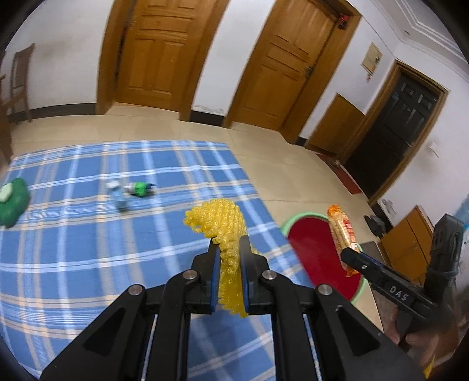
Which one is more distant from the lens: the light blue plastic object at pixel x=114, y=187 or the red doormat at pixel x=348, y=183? The red doormat is further.
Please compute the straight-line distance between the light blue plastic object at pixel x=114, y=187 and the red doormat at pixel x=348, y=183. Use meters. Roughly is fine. ~2.56 meters
